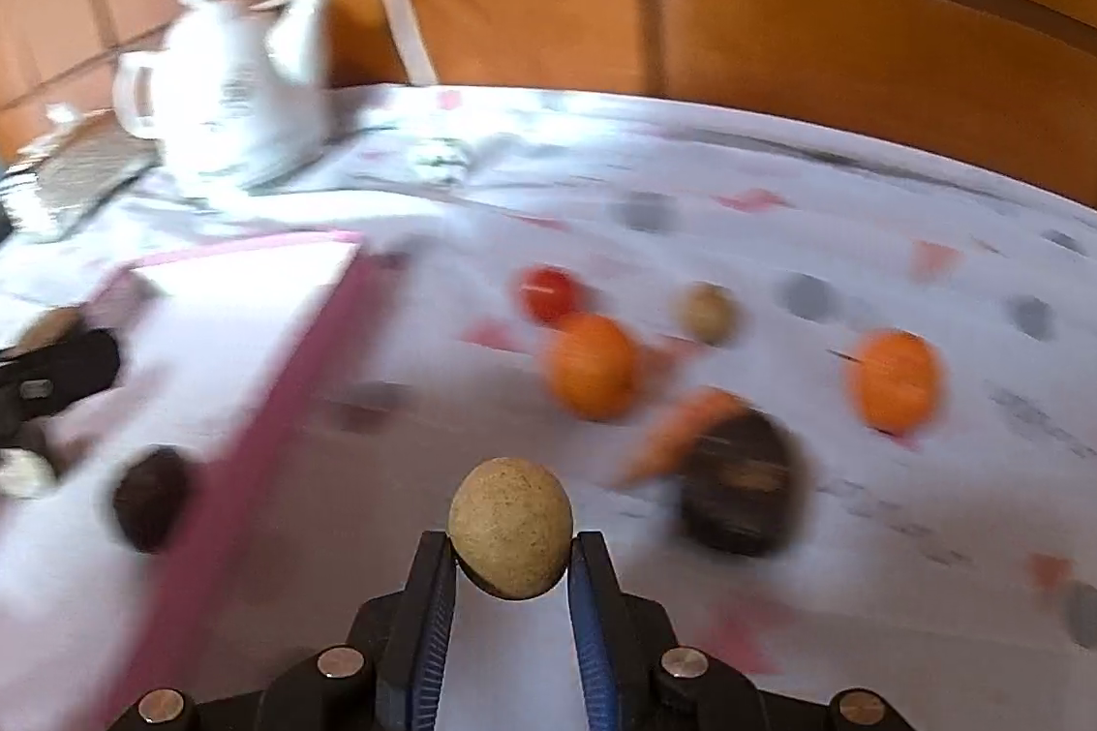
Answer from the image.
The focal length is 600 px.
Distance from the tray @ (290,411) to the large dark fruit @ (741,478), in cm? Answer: 17.9
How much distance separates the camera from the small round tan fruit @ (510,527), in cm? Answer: 11.1
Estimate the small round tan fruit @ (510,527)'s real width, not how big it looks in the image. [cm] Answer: 2.5
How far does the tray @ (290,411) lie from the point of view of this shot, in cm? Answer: 24.1
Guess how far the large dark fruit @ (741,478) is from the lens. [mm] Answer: 176
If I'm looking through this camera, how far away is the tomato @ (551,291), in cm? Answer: 26.0
